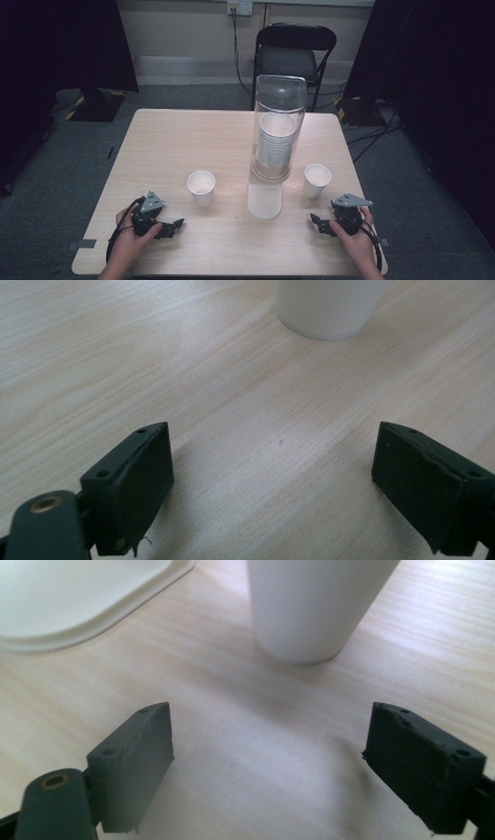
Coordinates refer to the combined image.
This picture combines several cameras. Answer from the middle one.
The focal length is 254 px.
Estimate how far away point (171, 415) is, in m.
0.120
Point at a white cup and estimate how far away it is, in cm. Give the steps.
Position in the image: (330, 307)
Edges: (276, 310), (372, 310)
Span in pixels = 372 - 276 = 96 px
Actual span ≈ 5.2 cm
Depth = focal length × actual span / span in pixels = 254 × 5.2 / 96 = 13.8 cm
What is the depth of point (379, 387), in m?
0.126
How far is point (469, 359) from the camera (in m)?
0.133
